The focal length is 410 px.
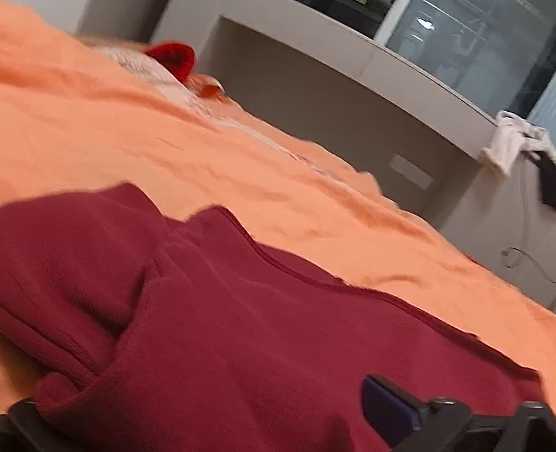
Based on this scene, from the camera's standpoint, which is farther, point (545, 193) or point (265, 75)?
point (265, 75)

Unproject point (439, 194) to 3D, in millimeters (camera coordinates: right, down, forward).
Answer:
(878, -187, 2130)

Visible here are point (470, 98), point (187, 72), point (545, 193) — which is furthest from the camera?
point (470, 98)

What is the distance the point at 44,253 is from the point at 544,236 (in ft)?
6.723

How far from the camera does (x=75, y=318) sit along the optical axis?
5.03 inches

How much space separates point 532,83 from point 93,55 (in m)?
2.699

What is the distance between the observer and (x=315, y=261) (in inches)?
15.27

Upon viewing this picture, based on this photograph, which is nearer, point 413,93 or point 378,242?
point 378,242

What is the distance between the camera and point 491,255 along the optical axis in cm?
175.3

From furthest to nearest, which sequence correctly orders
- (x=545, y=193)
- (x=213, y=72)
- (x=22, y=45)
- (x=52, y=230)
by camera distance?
(x=213, y=72) → (x=545, y=193) → (x=22, y=45) → (x=52, y=230)

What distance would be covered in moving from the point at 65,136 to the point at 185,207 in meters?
0.130

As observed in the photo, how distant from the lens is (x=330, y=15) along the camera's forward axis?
2.320 meters

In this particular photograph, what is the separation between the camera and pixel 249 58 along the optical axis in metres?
2.242

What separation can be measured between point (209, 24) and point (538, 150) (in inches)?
63.84

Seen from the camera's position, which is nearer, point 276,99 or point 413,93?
point 413,93

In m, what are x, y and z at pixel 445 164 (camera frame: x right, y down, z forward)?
(0.951, -0.368, 2.204)

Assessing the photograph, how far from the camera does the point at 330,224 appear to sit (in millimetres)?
490

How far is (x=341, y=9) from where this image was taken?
229.6 cm

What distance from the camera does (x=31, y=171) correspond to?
9.64 inches

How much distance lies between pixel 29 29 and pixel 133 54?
1.436 feet

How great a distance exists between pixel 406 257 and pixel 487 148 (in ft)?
4.594

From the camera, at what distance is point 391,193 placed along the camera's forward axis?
7.594 ft

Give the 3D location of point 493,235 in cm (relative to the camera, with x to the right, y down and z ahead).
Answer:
(100.1, 1.5, 173.2)
